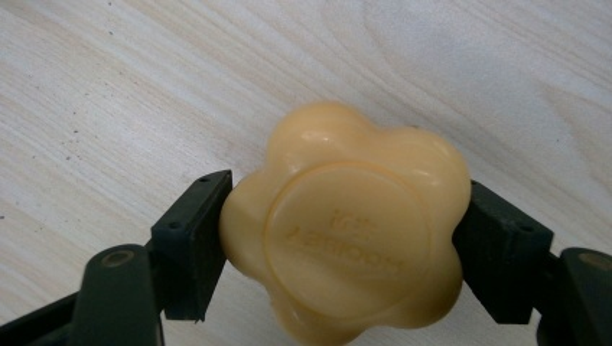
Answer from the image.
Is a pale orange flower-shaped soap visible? Yes.
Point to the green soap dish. I can't tell, because I don't see any green soap dish.
